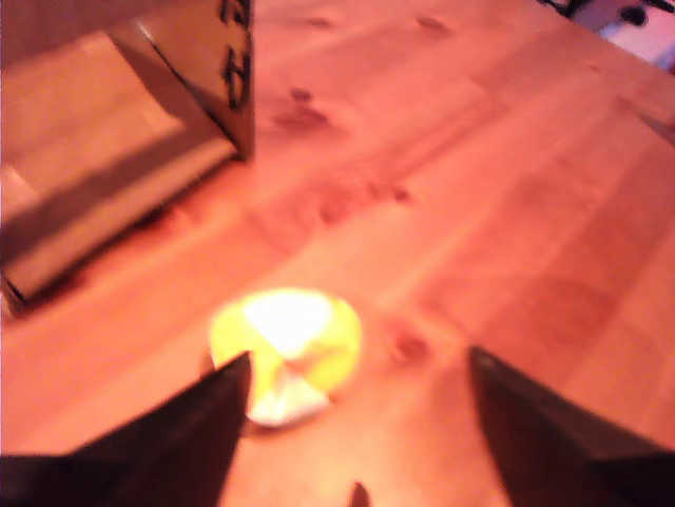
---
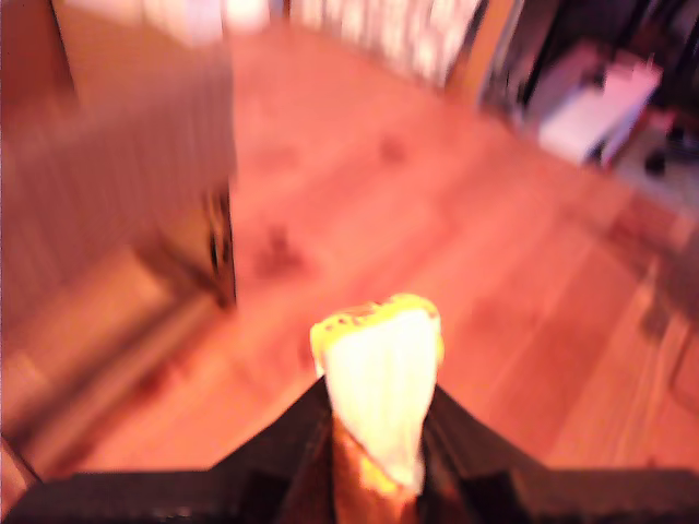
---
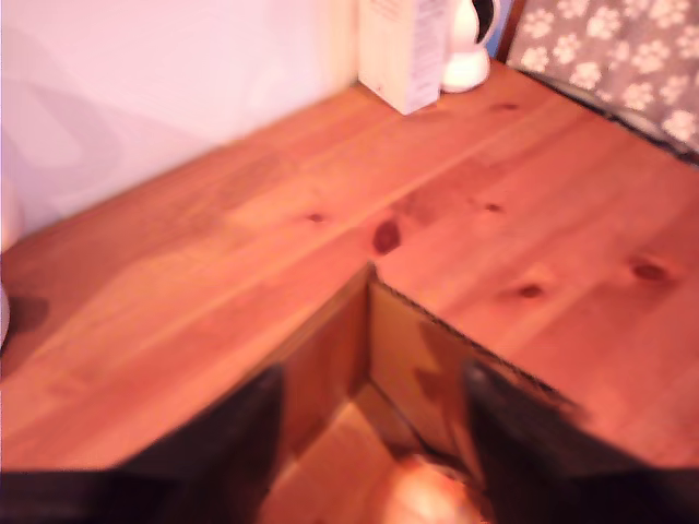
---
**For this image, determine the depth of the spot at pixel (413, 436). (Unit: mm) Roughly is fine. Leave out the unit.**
344

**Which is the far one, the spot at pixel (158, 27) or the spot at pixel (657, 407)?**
spot at pixel (158, 27)

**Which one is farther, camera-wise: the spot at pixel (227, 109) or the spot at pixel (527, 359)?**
spot at pixel (227, 109)

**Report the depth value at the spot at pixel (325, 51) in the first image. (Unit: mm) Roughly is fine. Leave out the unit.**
400

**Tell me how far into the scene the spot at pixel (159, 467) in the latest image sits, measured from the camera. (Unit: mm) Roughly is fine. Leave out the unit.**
78

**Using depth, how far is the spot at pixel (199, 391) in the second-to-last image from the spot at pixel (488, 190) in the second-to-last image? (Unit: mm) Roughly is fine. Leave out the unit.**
326

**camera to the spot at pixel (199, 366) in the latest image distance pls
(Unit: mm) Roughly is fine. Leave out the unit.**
392

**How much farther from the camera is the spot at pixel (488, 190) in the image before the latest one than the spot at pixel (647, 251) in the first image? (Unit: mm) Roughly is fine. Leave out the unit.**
183

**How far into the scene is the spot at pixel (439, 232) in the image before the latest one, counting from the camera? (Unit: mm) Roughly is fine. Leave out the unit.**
426

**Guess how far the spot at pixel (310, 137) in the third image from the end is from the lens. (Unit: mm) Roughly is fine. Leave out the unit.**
325

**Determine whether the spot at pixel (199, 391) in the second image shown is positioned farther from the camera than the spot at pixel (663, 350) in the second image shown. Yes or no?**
No

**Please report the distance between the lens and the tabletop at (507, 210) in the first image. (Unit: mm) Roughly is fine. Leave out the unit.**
305

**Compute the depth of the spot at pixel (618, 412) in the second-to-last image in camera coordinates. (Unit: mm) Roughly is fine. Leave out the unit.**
325

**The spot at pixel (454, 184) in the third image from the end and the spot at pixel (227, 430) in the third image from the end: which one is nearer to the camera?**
spot at pixel (227, 430) in the third image from the end

